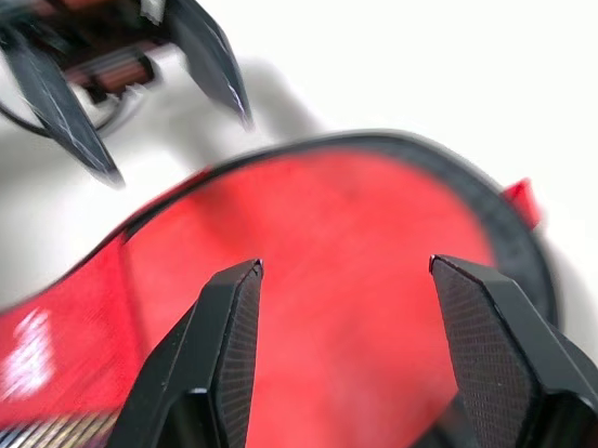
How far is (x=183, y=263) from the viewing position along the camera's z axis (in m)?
0.199

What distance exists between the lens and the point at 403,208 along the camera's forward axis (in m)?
0.197

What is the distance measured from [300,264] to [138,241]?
8.2 centimetres

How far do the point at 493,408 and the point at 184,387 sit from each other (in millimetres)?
52

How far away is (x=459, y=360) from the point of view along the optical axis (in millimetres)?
90

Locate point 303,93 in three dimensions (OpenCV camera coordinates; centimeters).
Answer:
(0.3, -8.8, 29.1)

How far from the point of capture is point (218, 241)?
7.98 inches

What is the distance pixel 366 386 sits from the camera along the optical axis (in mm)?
148

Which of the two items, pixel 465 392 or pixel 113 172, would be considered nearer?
pixel 465 392

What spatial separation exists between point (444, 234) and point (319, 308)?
63 mm

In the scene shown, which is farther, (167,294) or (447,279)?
(167,294)

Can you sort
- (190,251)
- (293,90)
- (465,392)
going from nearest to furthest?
(465,392)
(190,251)
(293,90)

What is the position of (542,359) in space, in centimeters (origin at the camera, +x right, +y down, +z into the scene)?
(3.6, 2.0, 6.2)

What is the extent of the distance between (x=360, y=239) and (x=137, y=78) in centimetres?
12.7

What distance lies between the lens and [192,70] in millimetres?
193

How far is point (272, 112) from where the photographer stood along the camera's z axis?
0.284m

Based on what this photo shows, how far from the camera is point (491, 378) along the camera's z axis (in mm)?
72

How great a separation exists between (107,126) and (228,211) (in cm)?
14.2

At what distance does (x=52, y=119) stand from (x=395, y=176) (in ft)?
0.483

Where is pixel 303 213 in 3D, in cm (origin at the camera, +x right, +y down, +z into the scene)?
(0.2, -0.5, 20.6)

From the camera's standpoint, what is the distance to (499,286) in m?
0.077

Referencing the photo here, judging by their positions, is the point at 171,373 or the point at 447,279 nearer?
the point at 171,373

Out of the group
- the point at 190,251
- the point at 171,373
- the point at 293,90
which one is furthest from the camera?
the point at 293,90
